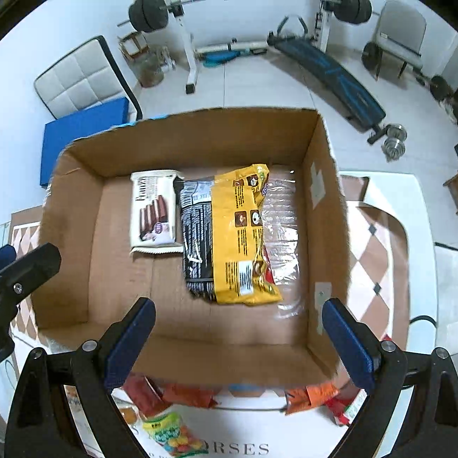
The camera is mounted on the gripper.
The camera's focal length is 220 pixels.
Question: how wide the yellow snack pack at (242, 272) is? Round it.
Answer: about 5 cm

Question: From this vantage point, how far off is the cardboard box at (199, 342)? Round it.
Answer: about 24 cm

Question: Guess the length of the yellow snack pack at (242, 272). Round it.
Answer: about 14 cm

